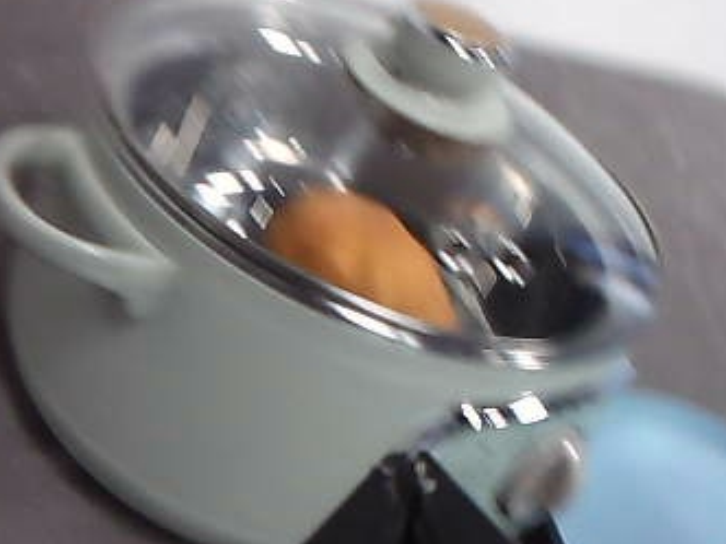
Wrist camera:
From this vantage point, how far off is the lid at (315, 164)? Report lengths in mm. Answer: 443 mm.
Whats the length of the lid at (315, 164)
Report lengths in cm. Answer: 23.3 cm end to end.
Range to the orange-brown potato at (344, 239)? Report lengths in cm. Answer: The depth is 39.2 cm.
